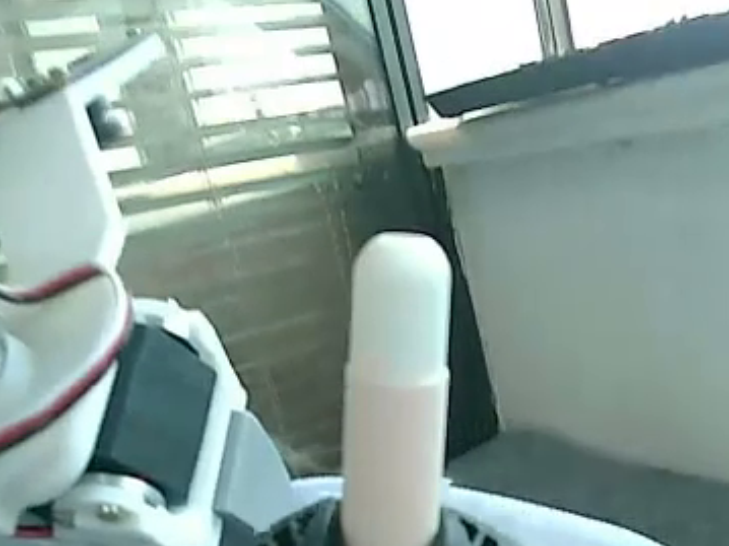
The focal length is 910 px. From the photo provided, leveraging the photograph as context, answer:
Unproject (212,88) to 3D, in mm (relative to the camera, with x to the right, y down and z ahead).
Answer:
(-116, -141, 735)

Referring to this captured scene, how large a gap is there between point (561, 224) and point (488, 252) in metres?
0.097

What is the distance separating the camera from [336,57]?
79.1 cm

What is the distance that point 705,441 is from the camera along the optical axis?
0.618 meters

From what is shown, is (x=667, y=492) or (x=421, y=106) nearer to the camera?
(x=667, y=492)

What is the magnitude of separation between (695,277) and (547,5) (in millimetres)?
377

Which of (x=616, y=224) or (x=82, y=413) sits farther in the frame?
(x=616, y=224)

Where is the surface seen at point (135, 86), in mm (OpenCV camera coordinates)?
(-167, -135, 703)

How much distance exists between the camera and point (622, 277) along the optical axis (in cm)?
63.8

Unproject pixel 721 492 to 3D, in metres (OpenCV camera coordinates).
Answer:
(0.247, 0.151, 0.607)

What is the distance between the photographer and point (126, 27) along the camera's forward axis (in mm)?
706

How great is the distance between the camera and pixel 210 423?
0.198 meters

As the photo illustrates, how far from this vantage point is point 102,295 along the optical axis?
19.0 cm

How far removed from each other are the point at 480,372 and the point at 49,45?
1.391ft

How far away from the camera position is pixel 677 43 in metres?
0.508

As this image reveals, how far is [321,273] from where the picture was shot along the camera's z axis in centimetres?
76.9

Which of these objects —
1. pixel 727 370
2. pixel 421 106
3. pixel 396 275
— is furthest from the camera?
pixel 421 106

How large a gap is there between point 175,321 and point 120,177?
1.741ft

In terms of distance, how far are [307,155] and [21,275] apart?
567mm

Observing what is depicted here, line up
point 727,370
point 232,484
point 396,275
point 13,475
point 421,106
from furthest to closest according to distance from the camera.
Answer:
point 421,106 → point 727,370 → point 232,484 → point 13,475 → point 396,275

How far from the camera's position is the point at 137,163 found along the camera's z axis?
0.706 m

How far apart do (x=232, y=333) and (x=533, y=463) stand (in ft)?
0.873

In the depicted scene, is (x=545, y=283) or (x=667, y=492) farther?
(x=545, y=283)
